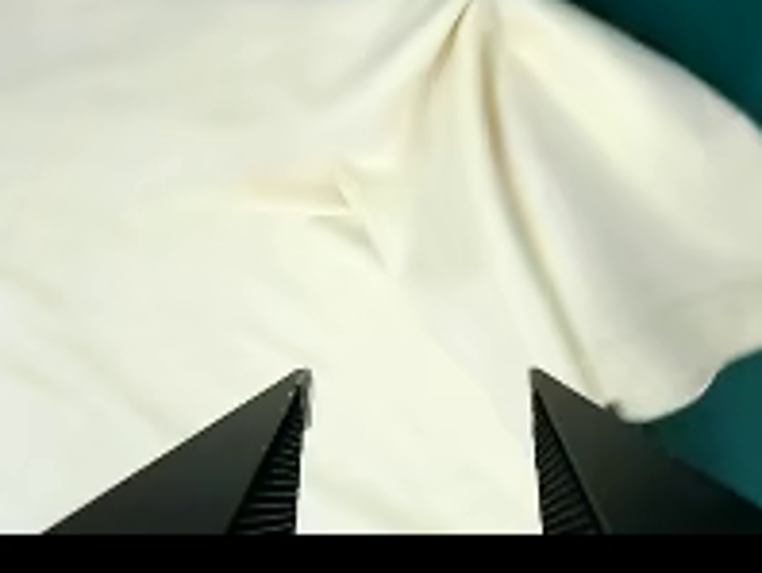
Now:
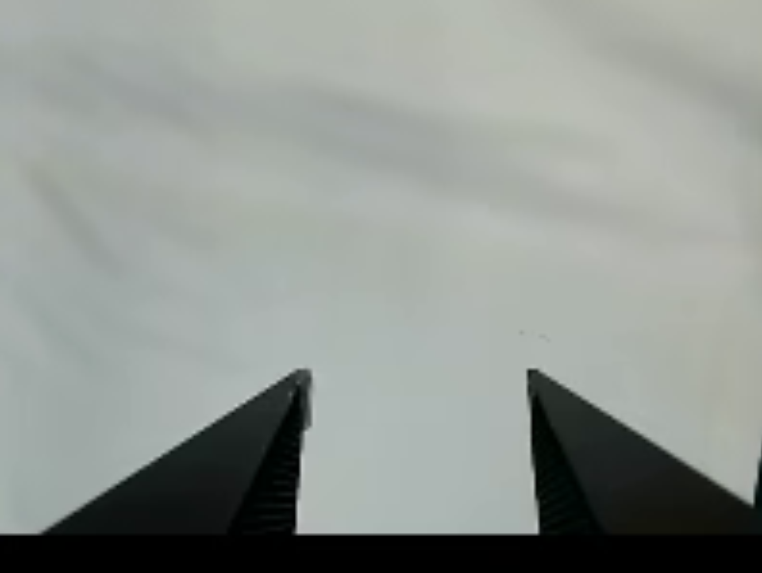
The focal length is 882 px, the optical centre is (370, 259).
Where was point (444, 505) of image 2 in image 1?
out of view
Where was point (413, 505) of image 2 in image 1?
out of view
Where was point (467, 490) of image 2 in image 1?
out of view
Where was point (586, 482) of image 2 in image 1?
on the gripper
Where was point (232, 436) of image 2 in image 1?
on the gripper
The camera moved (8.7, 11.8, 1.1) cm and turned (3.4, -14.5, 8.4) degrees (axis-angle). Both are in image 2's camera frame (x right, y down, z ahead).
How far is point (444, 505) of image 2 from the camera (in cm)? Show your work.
Match in image 1: out of view, so can't triangulate
Estimated depth ≈ 34.7 cm
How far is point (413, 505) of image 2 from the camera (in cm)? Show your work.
Match in image 1: out of view, so can't triangulate
Estimated depth ≈ 35.2 cm
